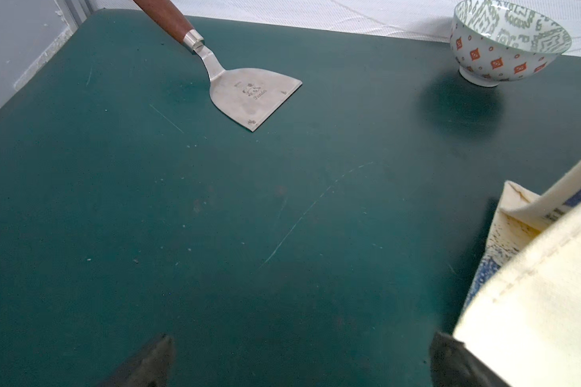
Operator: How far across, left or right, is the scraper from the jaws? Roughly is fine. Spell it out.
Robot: Left: five centimetres
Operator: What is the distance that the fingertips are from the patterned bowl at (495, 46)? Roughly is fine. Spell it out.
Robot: Thirty-two centimetres
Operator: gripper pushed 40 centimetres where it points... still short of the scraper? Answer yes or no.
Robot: No
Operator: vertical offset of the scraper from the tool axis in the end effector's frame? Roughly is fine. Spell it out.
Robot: Up: six centimetres
